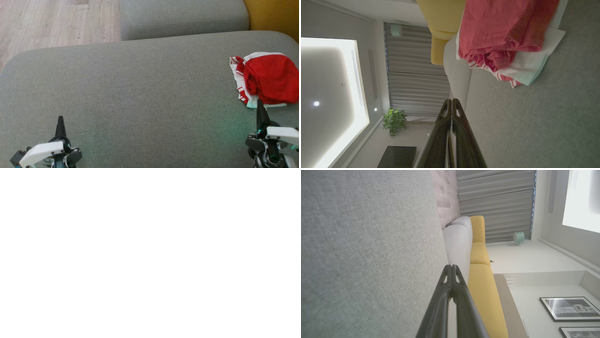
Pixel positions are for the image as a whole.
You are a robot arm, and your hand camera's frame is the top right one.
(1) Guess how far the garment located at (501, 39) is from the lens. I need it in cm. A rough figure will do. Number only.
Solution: 13
